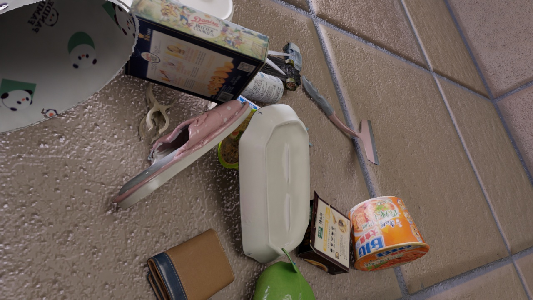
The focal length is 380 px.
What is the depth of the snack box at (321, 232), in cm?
72.5
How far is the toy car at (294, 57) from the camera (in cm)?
93.2
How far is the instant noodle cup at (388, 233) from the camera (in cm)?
78.9
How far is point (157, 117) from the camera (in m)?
0.581
